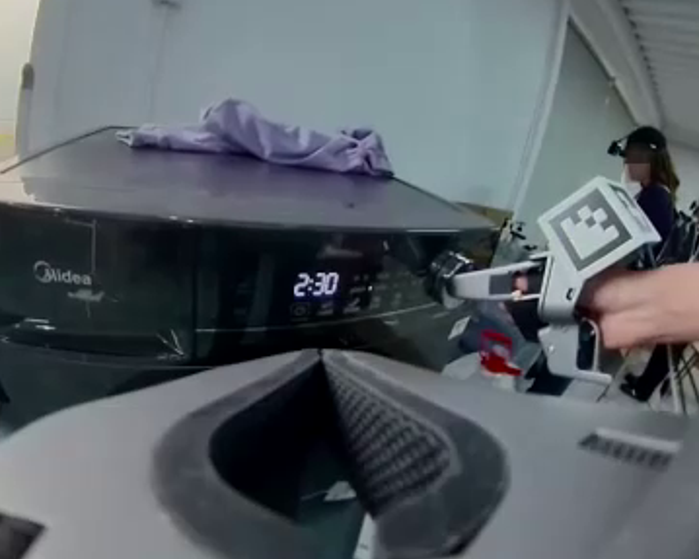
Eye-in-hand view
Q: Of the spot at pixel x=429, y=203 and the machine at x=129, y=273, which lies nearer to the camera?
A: machine at x=129, y=273
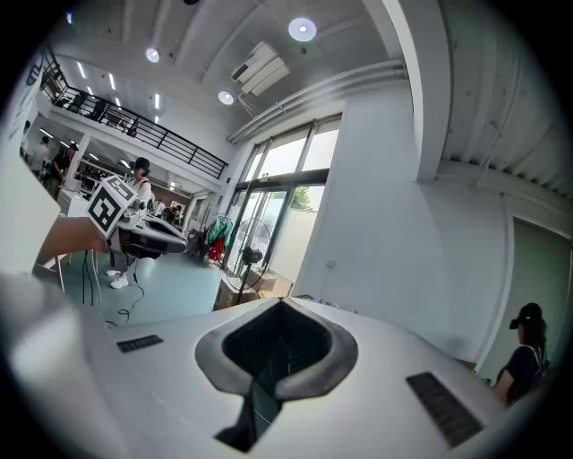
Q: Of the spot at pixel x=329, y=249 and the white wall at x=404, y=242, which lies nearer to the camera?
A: white wall at x=404, y=242
